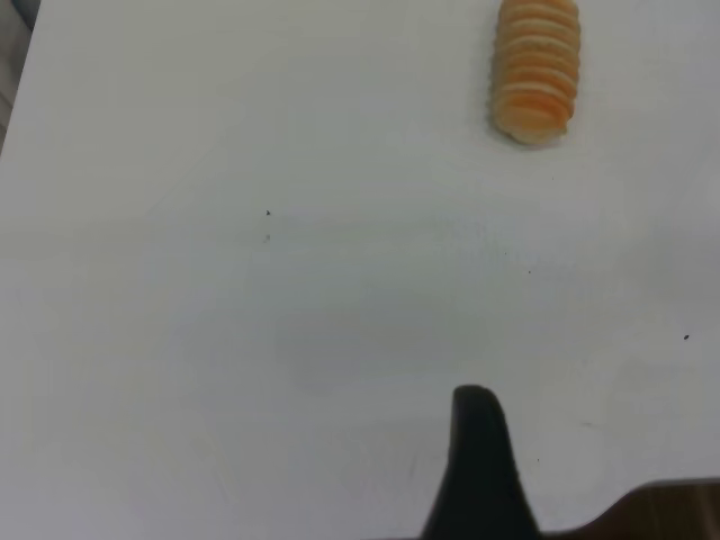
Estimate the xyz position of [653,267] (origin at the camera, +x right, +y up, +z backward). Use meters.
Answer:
(0.195, 0.008, -0.475)

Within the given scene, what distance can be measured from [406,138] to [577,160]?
12.9 cm

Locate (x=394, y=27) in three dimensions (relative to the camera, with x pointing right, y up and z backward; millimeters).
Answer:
(23, 212, -586)

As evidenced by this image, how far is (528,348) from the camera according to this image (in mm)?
450

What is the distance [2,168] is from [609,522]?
19.32 inches

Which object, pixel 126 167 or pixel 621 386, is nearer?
pixel 621 386

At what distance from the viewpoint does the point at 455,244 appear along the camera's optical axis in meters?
0.49

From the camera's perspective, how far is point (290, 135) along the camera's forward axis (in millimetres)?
537

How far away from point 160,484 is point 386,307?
179 mm

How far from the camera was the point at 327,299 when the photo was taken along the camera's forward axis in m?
0.47

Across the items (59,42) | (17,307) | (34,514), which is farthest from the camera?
(59,42)

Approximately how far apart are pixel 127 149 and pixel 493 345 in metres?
0.32

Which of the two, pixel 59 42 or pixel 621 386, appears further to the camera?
pixel 59 42

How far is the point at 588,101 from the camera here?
0.54 metres

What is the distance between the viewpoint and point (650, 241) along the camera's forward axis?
1.590 ft

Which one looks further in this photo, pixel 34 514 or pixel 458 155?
pixel 458 155

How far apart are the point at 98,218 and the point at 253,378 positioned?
0.572ft

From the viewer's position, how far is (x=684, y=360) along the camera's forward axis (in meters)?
0.44

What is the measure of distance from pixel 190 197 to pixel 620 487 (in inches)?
13.80

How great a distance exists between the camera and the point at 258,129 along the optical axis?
0.54 meters

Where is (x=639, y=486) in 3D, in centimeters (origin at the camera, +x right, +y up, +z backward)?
(16.0, -12.3, -40.8)

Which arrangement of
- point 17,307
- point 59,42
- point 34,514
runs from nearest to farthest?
point 34,514
point 17,307
point 59,42

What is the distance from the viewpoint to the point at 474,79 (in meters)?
0.56
